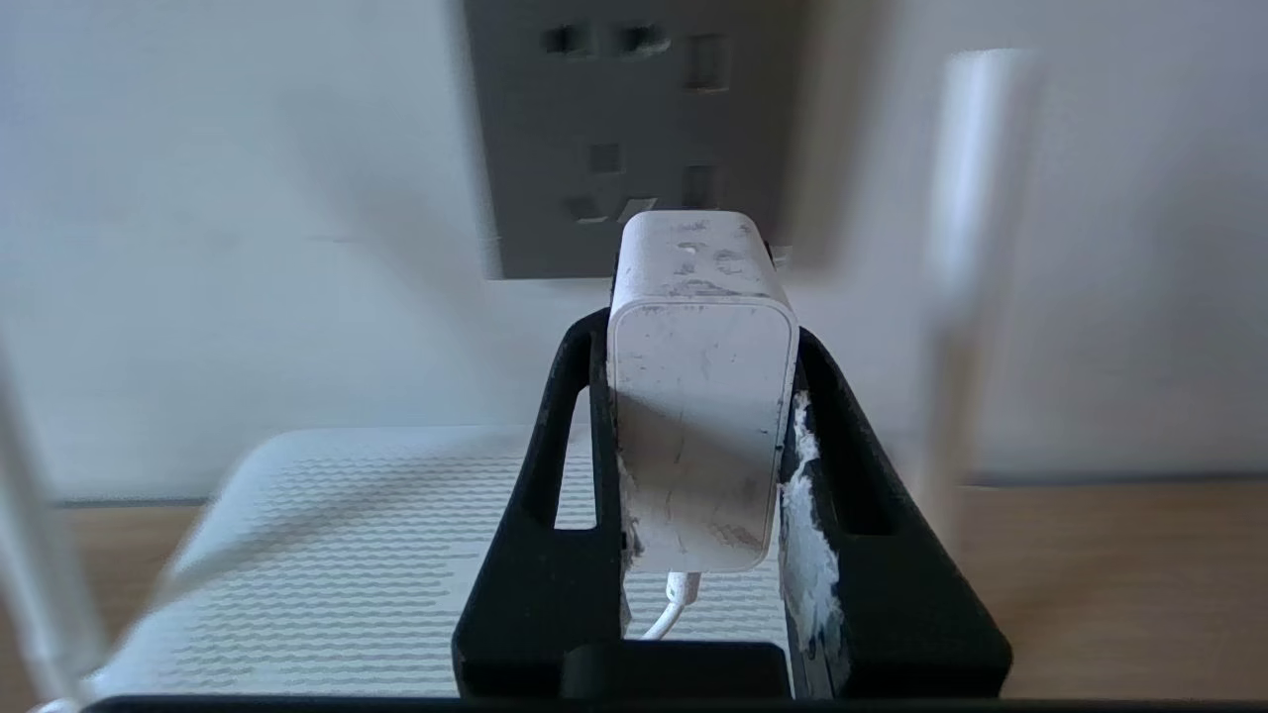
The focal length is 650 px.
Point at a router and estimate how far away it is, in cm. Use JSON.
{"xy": [328, 554], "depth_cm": 21.8}
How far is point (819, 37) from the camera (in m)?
0.160
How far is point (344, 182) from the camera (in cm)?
18.0
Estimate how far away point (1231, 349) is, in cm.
22.0
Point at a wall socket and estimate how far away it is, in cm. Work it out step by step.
Location: (634, 130)
Opposite edges: (475, 139), (792, 139)
Span in the image = 792 - 475 = 317 px
Physical span ≈ 8.3 cm
Distance = focal length * physical span / span in the image = 650 * 8.3 / 317 = 17.0 cm
